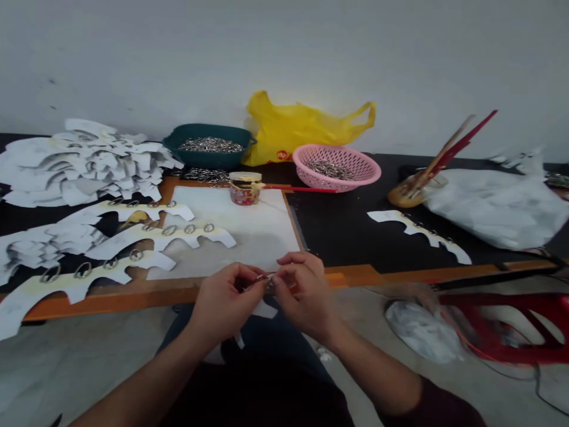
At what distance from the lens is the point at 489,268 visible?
0.446 m

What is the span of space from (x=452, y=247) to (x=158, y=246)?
62.9 cm

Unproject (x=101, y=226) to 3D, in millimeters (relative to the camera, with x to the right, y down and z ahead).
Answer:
(-338, 32, 304)

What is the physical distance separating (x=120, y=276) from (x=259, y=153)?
1.550ft

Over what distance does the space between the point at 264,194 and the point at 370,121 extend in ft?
1.198

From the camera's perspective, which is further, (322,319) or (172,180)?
(172,180)

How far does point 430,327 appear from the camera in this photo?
0.995 m

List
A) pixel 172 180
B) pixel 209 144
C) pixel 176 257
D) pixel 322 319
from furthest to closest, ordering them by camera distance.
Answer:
pixel 209 144, pixel 172 180, pixel 176 257, pixel 322 319

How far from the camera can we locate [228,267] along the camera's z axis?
0.712ft

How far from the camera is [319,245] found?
1.423 ft

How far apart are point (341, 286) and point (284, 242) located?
139 mm

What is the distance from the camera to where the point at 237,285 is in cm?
24.6

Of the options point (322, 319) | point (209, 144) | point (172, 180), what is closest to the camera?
point (322, 319)

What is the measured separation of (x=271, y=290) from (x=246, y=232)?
164 millimetres

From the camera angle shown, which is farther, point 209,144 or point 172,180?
point 209,144

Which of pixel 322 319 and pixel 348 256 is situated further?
pixel 348 256

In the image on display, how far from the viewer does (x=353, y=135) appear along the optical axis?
52.6 centimetres

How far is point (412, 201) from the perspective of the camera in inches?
20.63

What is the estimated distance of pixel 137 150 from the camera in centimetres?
37.6

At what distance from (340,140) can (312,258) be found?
0.456 metres

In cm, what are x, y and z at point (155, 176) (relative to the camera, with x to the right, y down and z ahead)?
(-30.0, -11.2, 39.5)

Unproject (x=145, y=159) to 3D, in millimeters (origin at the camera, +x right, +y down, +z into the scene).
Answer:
(-309, -158, 375)

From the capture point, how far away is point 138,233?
31.3cm
